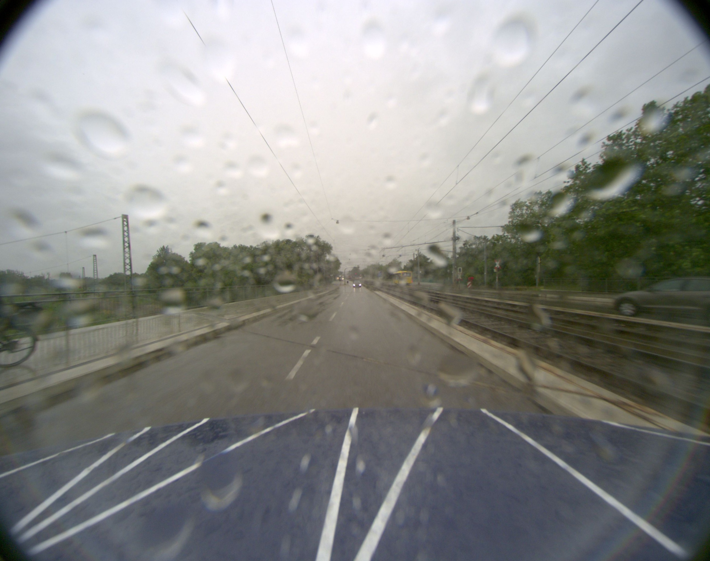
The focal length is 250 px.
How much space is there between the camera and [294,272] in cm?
4677

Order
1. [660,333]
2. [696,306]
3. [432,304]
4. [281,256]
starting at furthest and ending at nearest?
[281,256] > [432,304] > [696,306] > [660,333]

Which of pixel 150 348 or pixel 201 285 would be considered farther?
pixel 201 285

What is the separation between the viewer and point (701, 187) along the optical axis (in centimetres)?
1744

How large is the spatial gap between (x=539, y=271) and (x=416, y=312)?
35.1 m

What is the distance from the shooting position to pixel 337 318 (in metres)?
11.3

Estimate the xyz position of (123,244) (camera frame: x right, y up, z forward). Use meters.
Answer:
(-19.43, 3.25, 20.86)

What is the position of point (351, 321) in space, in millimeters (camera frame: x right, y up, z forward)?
(-202, -1592, 10448)

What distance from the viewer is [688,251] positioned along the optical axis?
15.1 metres

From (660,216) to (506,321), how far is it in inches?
677

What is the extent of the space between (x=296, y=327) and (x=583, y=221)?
24.9 metres

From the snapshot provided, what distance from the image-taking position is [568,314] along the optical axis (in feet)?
31.2

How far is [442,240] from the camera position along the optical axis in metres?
39.2

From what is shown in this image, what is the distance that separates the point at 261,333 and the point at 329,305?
912cm

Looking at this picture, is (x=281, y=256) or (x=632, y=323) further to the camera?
(x=281, y=256)

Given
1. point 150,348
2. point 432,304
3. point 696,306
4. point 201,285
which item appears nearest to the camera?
point 150,348

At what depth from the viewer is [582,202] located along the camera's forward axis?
66.9 feet

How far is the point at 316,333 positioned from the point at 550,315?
30.9 feet

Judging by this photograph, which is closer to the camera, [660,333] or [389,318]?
[660,333]

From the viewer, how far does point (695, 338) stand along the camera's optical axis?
5947mm

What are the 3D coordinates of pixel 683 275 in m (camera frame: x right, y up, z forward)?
(21.40, 0.48, 16.30)

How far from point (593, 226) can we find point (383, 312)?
2047cm

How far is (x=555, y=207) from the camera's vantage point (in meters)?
35.4
